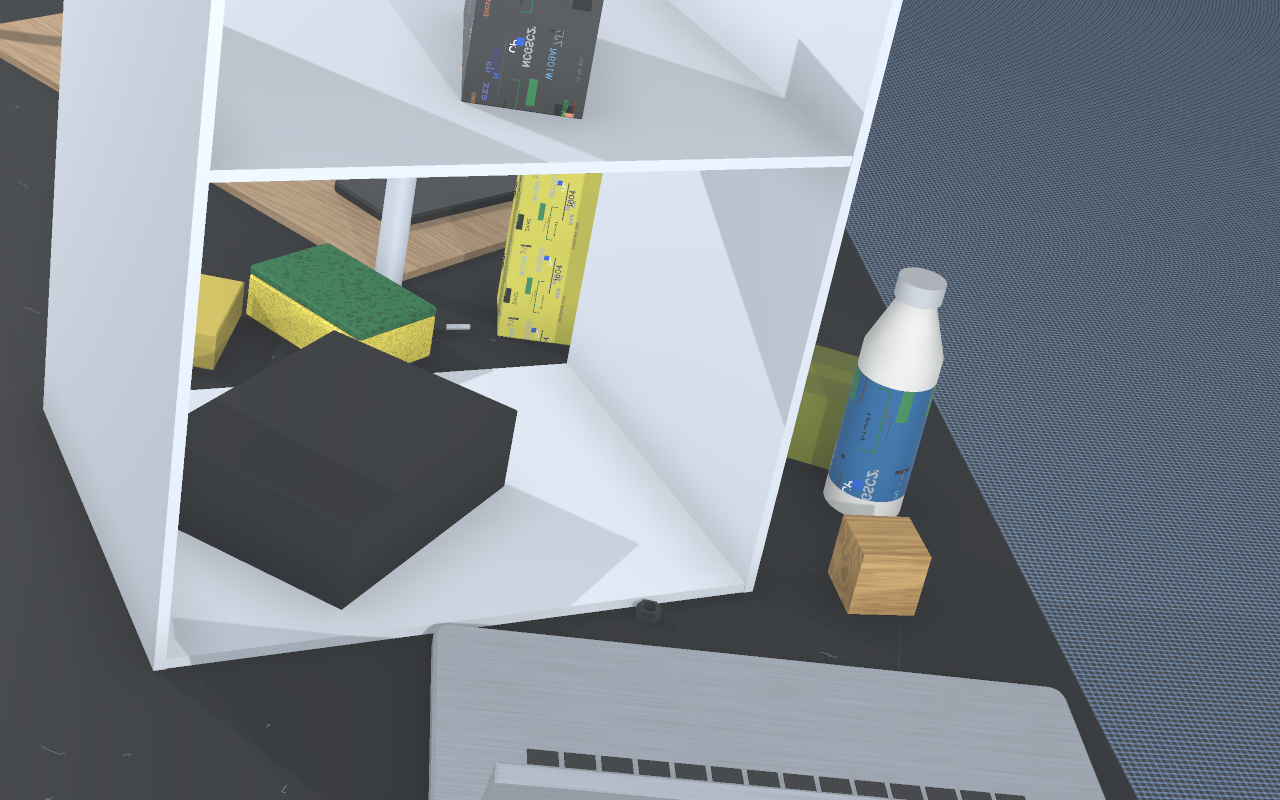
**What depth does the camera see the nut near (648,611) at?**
119.0 centimetres

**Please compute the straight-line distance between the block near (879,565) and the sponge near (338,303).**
40.3 centimetres

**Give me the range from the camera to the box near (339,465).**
116.2 centimetres

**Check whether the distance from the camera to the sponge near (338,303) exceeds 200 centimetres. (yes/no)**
No

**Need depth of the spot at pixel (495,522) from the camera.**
124.2 centimetres

